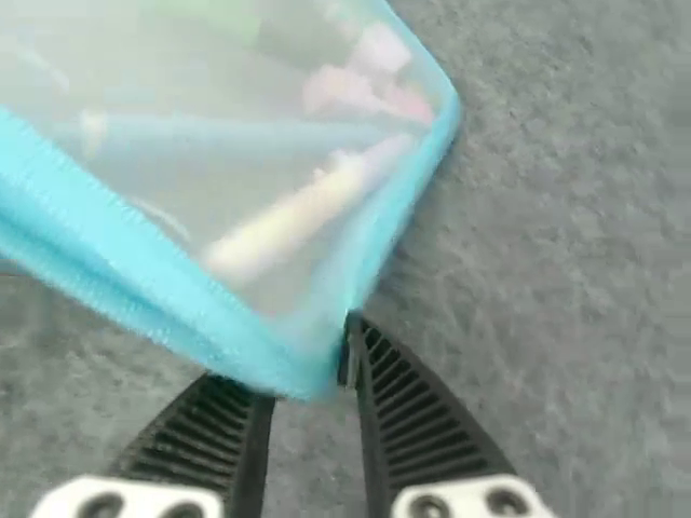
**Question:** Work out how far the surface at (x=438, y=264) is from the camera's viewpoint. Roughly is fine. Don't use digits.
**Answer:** Twenty-three centimetres.

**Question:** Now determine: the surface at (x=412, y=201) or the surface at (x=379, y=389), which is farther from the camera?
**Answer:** The surface at (x=412, y=201).

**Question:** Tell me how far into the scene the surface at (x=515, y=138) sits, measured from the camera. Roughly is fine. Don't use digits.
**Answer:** Twenty-five centimetres.

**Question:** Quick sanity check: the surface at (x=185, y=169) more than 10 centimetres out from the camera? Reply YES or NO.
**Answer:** YES.

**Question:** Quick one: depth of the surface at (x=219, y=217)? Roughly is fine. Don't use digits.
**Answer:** Nineteen centimetres.

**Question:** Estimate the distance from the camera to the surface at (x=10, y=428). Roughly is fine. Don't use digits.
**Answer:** Seventeen centimetres.

